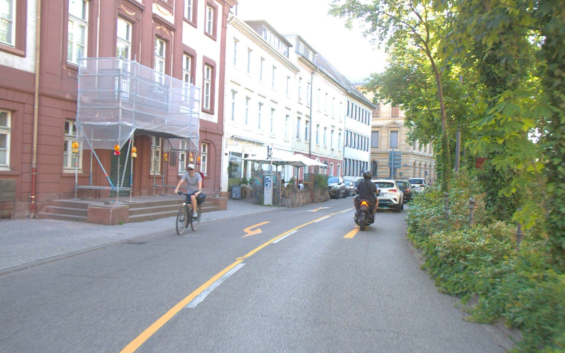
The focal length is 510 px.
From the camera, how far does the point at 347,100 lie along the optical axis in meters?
61.7

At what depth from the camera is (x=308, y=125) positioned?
48058 mm

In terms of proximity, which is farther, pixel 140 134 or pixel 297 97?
pixel 297 97

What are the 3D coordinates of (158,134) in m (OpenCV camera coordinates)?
(-4.78, -1.54, 19.52)

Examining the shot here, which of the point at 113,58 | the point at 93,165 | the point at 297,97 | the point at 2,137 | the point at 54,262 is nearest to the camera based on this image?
the point at 54,262

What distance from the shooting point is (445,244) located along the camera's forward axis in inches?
319

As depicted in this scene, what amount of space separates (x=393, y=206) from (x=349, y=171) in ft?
132

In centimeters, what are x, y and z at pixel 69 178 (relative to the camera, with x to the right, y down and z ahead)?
(-696, 8, 1669)

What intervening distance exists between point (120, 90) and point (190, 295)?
11.2m

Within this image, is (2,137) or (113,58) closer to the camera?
(2,137)

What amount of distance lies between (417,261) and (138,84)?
11452 mm

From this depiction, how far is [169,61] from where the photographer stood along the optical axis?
74.3 feet

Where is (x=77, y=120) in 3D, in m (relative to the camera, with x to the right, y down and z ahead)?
(-6.68, -1.73, 16.64)

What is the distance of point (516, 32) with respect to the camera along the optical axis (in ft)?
19.6

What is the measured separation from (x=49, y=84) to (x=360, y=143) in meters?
54.8

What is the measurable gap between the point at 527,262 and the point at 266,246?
21.4ft

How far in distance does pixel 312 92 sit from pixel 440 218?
37127mm

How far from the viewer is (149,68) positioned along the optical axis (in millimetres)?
20876

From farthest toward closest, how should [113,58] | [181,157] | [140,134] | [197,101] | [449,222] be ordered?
[181,157], [197,101], [140,134], [113,58], [449,222]

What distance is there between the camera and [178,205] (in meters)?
19.2

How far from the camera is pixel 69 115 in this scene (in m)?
16.5

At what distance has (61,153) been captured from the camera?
53.3 ft
